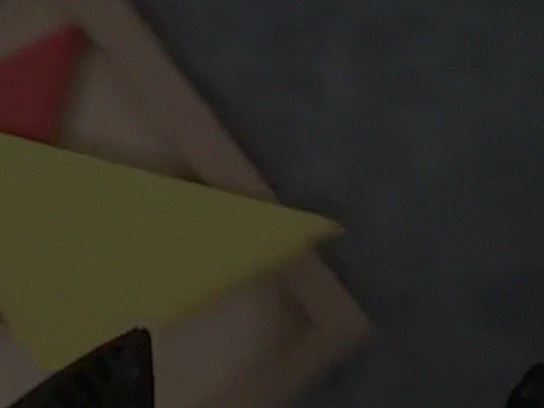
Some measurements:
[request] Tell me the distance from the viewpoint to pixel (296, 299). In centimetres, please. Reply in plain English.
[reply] About 17.5 cm.
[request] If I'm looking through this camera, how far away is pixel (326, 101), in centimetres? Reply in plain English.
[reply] Roughly 17.4 cm from the viewpoint.
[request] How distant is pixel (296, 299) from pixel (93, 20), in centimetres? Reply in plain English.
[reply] They're about 7.7 cm apart.
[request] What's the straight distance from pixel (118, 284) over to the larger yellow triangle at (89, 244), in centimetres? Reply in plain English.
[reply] Around 1.1 cm, point to point.
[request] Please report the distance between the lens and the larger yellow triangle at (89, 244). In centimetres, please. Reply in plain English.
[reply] It's about 16.2 cm away.
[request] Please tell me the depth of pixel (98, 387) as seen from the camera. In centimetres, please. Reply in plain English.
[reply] It's roughly 10.5 cm from the lens.
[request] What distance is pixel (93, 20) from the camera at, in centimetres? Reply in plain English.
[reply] Pixel (93, 20) sits about 16.2 cm away.
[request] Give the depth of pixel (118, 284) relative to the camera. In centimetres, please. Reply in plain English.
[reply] Somewhere near 16.4 cm.
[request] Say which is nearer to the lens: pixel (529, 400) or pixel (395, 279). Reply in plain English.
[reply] It looks like pixel (529, 400) is nearer.
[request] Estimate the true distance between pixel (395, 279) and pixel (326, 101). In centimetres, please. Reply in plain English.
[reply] 4.5 cm or so.
